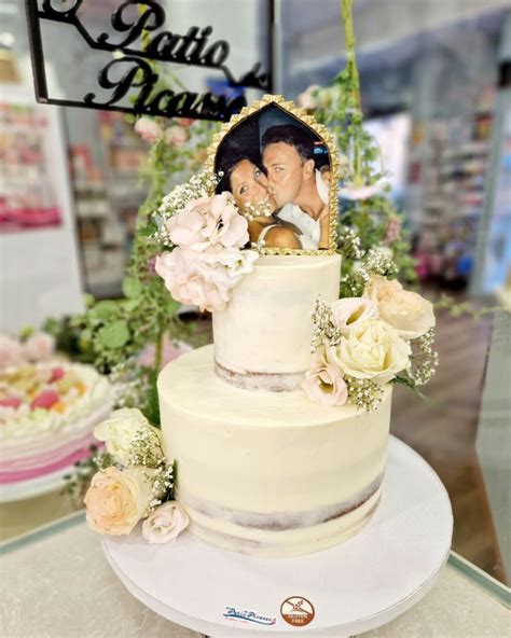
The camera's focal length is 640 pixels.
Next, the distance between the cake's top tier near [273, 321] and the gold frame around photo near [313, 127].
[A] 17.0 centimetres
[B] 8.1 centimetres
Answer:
[A] 17.0 centimetres
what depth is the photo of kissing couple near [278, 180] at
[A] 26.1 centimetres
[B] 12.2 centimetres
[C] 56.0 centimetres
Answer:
[C] 56.0 centimetres
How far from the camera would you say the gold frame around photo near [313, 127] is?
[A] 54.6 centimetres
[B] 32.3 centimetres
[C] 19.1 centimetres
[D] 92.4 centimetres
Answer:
[A] 54.6 centimetres
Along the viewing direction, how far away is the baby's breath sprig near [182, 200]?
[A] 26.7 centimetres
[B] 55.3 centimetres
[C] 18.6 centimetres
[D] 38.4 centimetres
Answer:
[B] 55.3 centimetres
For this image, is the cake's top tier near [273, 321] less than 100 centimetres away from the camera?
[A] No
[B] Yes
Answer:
[B] Yes
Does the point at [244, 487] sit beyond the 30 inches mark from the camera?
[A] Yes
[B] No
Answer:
[B] No
